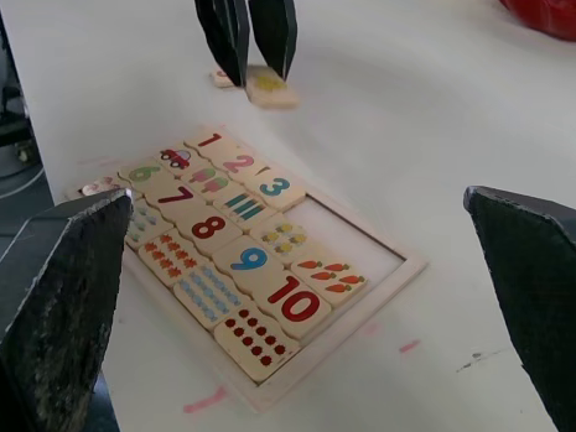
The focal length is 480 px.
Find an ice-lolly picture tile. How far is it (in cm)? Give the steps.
Position in the image: (205, 290)
Edge pixels: (189, 311), (227, 277)
Span in pixels = √((227 - 189)² + (311 - 277)²) = 51 px
Physical span ≈ 2.7 cm
Depth = focal length · physical span / span in pixels = 480 · 2.7 / 51 = 25.4 cm
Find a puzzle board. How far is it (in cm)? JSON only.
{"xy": [265, 271], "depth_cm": 26.6}
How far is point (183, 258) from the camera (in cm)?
27.4
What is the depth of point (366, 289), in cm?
25.7
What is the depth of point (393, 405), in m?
0.21
